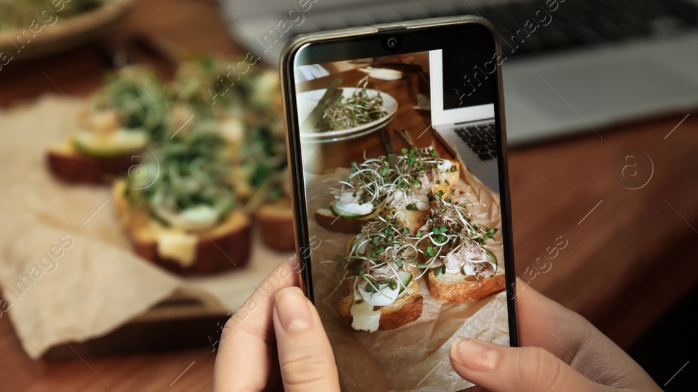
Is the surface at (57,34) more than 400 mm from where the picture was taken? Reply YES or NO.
YES

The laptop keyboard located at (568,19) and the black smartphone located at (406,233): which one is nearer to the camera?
Closer: the black smartphone

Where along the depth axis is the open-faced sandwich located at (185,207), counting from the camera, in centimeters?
Approximately 53.2 cm.

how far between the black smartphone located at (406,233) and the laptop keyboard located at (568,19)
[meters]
They're about 0.344 m apart.

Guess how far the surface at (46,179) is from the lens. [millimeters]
579 mm from the camera.

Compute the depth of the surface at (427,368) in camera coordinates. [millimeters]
The camera is 395 mm from the surface at (427,368).

